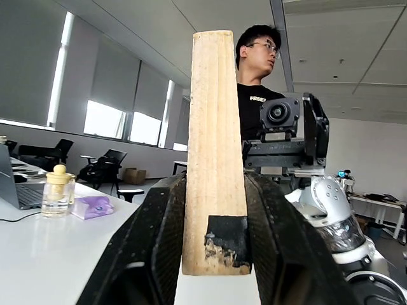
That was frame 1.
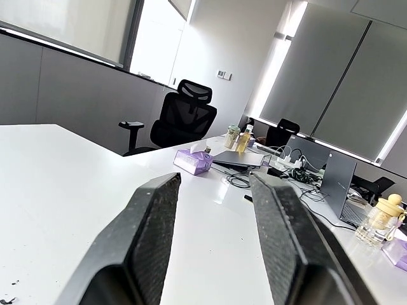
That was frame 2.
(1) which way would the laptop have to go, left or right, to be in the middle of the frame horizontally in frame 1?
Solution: right
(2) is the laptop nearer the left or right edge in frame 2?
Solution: right
